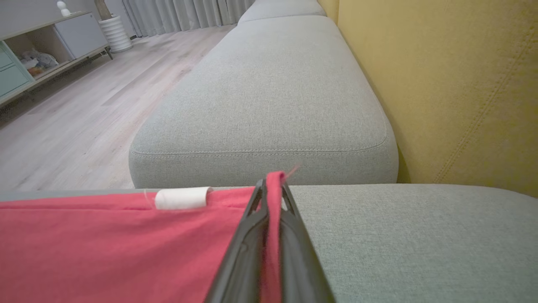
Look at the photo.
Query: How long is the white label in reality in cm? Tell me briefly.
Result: Around 4.9 centimeters long.
